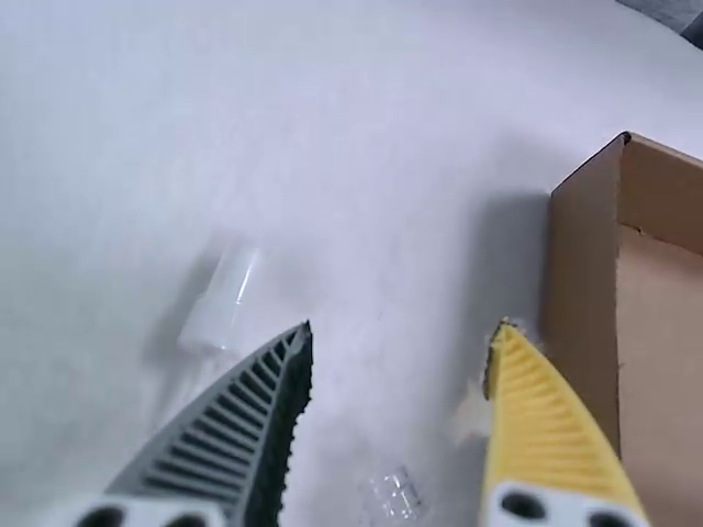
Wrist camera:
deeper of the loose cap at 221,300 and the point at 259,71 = point at 259,71
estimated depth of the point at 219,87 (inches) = 9
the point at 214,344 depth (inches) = 7
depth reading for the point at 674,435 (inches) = 9
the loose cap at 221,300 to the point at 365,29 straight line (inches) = 7
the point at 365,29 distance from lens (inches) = 11
